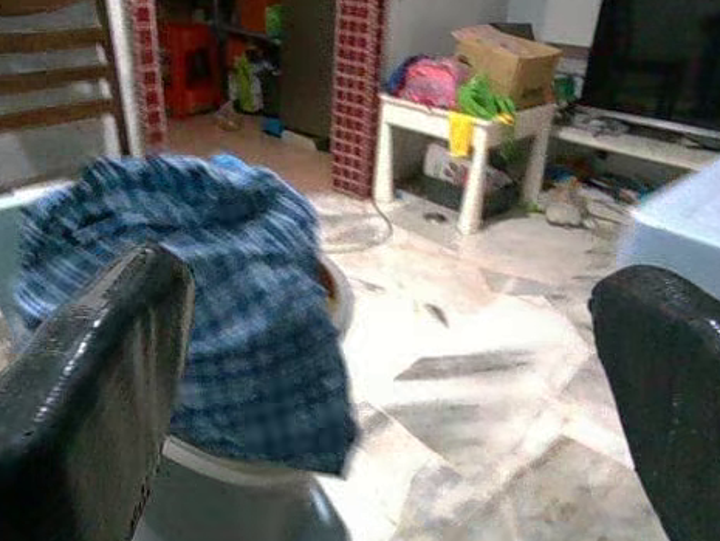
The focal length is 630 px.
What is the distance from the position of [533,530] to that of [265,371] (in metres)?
0.838

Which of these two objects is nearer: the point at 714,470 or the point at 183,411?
the point at 714,470

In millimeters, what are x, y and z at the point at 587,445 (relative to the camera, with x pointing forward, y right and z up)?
(1278, 455, -351)

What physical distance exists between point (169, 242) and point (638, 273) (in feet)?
1.320

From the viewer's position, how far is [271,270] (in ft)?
1.501

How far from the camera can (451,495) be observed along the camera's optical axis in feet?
3.749

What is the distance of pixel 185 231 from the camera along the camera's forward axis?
46.7 centimetres

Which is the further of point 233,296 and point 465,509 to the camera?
point 465,509

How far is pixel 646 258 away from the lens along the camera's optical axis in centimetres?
43.3

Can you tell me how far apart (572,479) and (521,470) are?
0.094 meters

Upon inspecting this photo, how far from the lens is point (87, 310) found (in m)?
0.075

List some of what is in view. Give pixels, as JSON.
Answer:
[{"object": "shirt", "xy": [203, 289]}]

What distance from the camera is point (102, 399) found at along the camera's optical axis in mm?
63

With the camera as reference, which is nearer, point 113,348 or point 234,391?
point 113,348

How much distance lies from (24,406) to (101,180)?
1.600ft

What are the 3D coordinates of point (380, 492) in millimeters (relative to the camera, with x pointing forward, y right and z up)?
(1140, 36, -399)

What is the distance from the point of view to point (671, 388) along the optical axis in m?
0.080

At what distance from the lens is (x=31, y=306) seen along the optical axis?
470 millimetres
